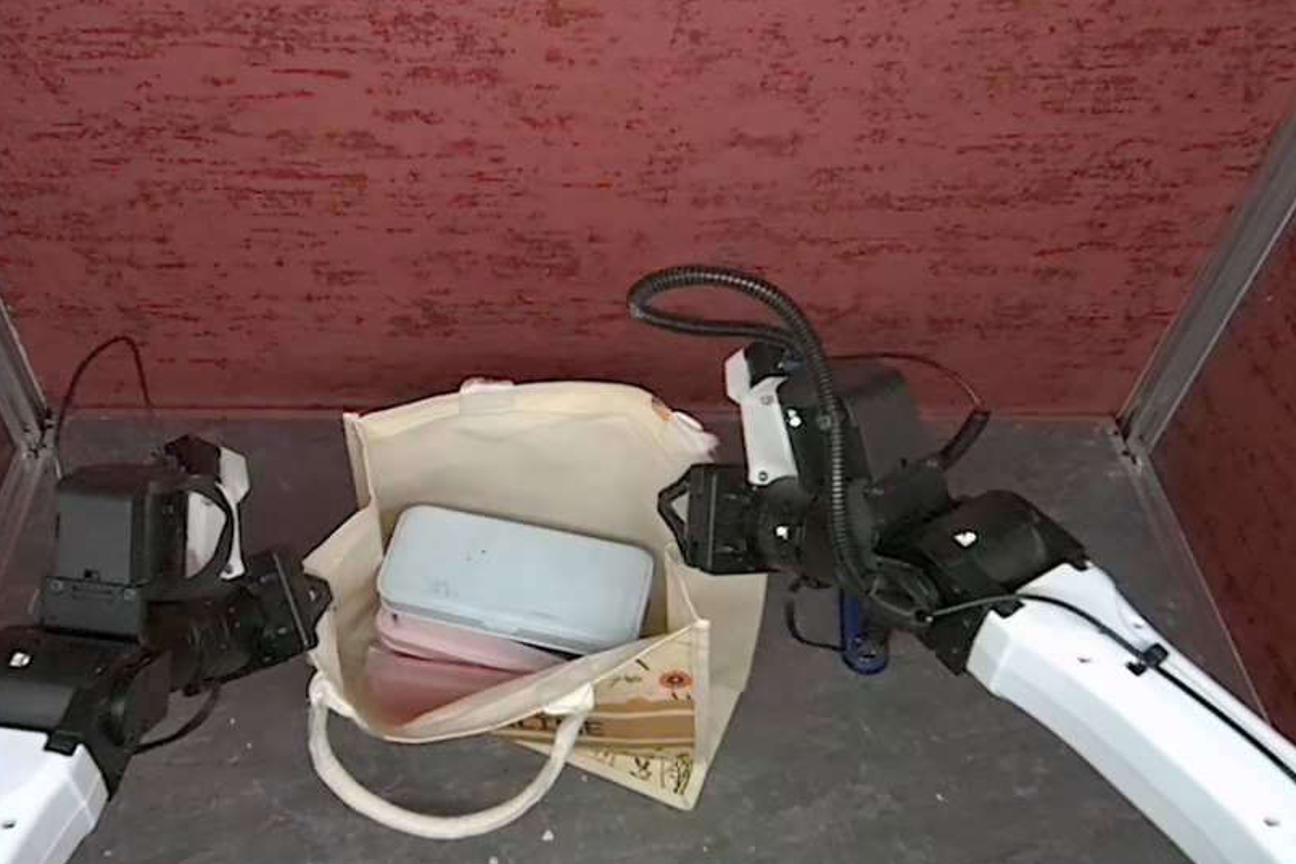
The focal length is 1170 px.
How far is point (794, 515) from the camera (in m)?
0.672
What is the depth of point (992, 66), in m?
0.956
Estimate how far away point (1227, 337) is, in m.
1.131
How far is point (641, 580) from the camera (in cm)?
88.1
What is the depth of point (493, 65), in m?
0.946
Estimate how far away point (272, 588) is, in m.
0.679
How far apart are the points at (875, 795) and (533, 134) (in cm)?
62.5
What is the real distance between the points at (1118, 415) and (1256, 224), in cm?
26.0
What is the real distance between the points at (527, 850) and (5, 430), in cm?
73.6
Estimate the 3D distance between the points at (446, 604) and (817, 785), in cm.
35.4
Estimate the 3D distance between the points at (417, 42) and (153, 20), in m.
0.209
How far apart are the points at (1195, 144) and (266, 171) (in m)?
0.817
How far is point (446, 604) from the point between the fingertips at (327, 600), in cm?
12.2
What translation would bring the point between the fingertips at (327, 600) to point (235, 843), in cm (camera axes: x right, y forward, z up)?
-10.1, 15.4, -20.5
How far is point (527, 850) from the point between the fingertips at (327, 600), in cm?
28.6
